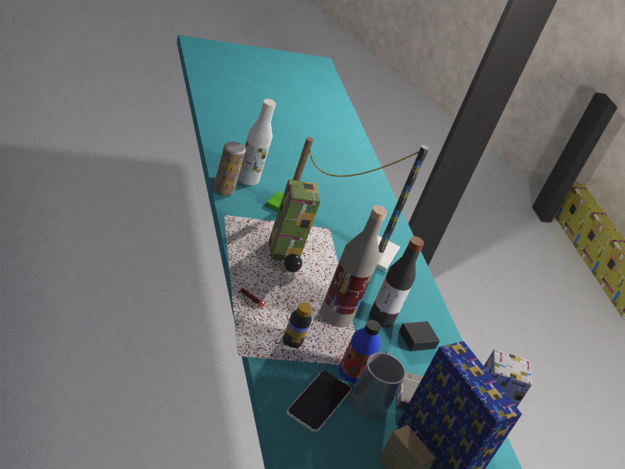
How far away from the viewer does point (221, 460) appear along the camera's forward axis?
8.474ft

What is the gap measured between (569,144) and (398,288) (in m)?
2.50

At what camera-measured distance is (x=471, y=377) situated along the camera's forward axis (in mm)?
1496

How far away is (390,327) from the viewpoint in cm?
188.7

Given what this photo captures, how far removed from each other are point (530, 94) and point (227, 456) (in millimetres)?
2657

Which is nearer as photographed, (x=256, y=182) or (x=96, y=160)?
(x=256, y=182)

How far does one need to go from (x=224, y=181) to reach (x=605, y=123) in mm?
2402

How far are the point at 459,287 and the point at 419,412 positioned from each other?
2.04 metres

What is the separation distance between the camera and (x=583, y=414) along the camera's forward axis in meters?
3.20

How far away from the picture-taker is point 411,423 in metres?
1.63

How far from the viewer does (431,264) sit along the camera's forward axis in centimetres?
366.3

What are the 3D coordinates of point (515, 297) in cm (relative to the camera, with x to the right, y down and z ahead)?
(87.8, 27.2, 364.9)

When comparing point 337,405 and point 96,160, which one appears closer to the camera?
point 337,405

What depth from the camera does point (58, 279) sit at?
2.97m

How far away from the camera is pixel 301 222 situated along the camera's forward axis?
74.54 inches

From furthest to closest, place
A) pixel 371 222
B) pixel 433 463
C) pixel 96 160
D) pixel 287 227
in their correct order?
pixel 96 160
pixel 287 227
pixel 371 222
pixel 433 463

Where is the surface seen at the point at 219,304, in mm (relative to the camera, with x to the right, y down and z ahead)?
(-341, 258, 3105)
